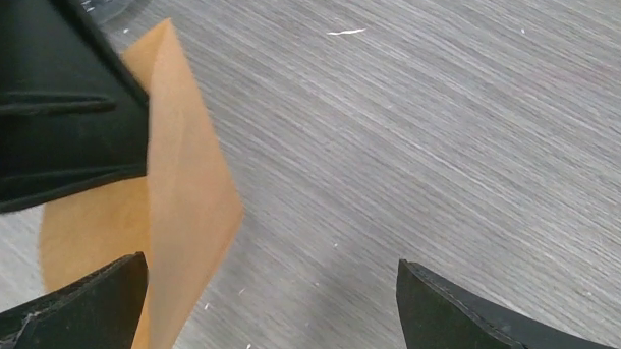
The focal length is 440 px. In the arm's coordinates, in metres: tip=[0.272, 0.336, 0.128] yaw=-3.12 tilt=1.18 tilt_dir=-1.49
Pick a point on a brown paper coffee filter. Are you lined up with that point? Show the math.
Brown paper coffee filter: pixel (165, 214)
Going straight down, the gripper lands at: (299, 304)
Offset right in the picture ≈ -0.031 m
Offset up in the picture ≈ 0.016 m
Picture right, in the arm's axes = (cos(yaw), sin(yaw)) = (cos(-3.12), sin(-3.12)) = (-1.000, -0.022)
Picture up, in the arm's axes = (-sin(yaw), cos(yaw)) = (0.022, -1.000)
Move = offset right · picture right + offset up · picture up = -0.031 · (-1.000, -0.022) + 0.016 · (0.022, -1.000) = (0.031, -0.015) m
Target = tip + move = (0.272, 0.336) + (0.031, -0.015) = (0.303, 0.321) m
Length of the move = √(0.031² + (-0.015)²) = 0.034 m
Lined up (within 0.02 m)? 0.034 ≥ 0.02, so no
